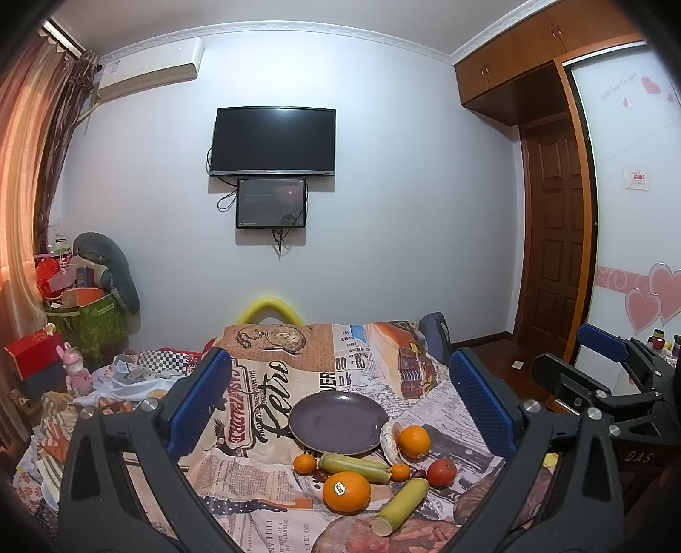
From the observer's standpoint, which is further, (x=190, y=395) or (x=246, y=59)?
(x=246, y=59)

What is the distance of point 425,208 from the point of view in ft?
5.552

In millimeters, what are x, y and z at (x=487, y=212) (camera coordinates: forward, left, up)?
(1840, -1173, 502)

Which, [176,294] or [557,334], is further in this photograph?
[557,334]

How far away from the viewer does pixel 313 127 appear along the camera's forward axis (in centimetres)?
136.5

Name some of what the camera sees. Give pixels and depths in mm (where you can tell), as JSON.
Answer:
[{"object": "cloth-covered table", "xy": [264, 374], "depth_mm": 604}, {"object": "red tomato", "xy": [442, 471], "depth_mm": 290}, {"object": "dark purple plate", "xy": [336, 421], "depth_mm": 462}, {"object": "red box", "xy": [32, 355]}, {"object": "pink toy", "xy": [77, 372]}, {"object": "green bag", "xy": [92, 326]}]

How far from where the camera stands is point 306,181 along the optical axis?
1410mm

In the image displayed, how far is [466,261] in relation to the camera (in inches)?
72.86

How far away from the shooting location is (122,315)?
1213mm

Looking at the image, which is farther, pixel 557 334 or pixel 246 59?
pixel 557 334

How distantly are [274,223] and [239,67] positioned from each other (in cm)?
113.8

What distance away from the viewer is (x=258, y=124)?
1.279 meters

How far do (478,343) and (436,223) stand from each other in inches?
45.33

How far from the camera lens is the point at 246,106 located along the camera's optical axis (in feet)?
4.063

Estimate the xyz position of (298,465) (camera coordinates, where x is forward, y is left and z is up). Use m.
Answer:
(0.323, 0.067, -0.296)

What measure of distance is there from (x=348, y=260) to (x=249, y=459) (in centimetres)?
135.3

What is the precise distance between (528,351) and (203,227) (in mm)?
2678

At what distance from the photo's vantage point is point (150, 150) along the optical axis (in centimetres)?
118.2
